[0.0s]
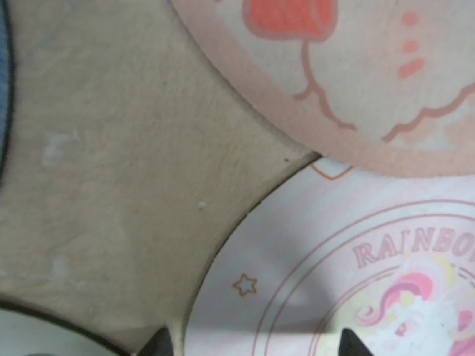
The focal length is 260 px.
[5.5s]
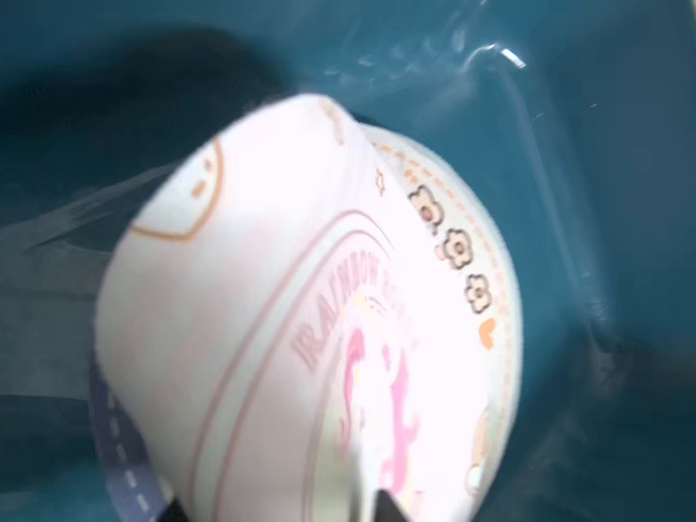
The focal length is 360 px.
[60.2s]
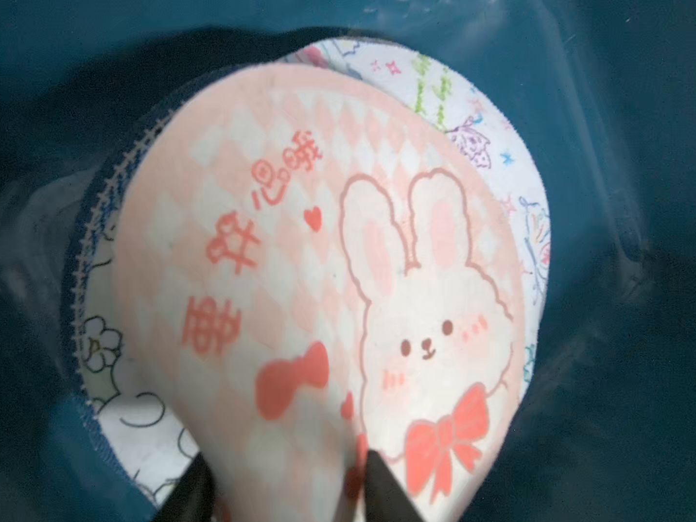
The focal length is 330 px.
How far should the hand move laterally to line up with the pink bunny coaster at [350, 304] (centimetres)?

Right 1.6 cm

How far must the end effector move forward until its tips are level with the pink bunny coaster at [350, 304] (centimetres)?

3.2 cm

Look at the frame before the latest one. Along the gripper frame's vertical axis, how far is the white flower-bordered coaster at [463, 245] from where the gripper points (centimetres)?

Up 3.9 cm

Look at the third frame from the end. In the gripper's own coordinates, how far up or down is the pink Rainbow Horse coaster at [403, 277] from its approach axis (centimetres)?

Up 1.8 cm

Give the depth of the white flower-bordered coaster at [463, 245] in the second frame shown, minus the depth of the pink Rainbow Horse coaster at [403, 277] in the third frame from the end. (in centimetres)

6.1 cm

